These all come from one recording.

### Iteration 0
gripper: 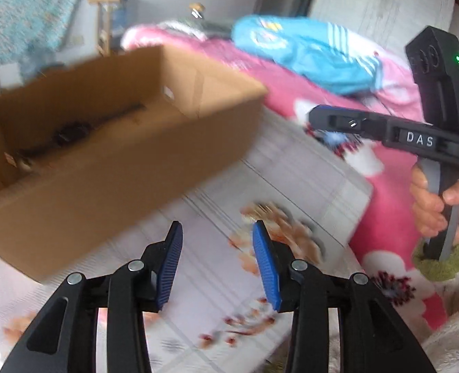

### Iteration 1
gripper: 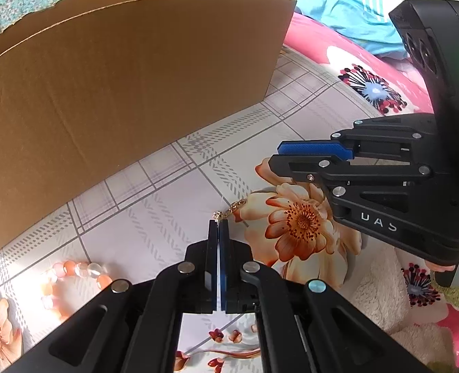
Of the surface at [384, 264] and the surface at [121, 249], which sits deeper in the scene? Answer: The surface at [384, 264].
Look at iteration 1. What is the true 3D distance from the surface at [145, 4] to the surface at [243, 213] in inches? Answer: Around 5.2 inches.
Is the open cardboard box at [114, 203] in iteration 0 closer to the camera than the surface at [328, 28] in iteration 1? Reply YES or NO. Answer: YES.
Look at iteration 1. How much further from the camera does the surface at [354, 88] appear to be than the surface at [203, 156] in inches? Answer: Around 3.6 inches.
